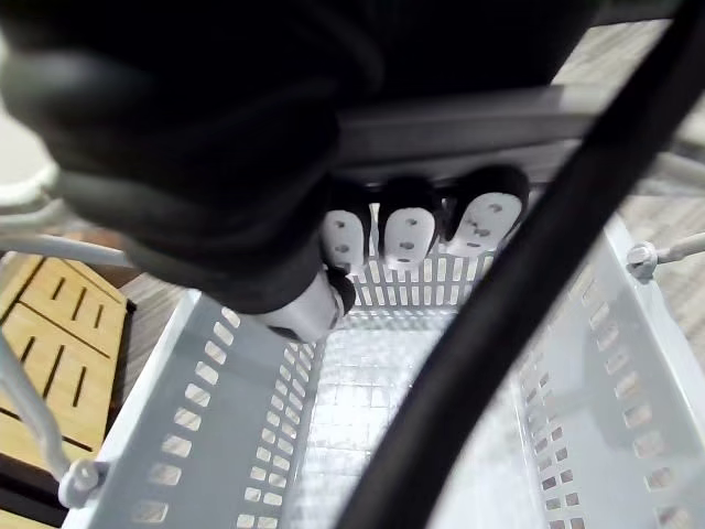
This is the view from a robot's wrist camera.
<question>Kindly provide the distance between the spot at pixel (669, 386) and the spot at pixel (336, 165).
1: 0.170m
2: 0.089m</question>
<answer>1: 0.170m</answer>
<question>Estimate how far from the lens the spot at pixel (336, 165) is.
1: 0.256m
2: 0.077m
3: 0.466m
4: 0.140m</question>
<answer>2: 0.077m</answer>
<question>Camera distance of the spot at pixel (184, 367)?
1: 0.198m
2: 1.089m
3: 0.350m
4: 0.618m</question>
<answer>1: 0.198m</answer>
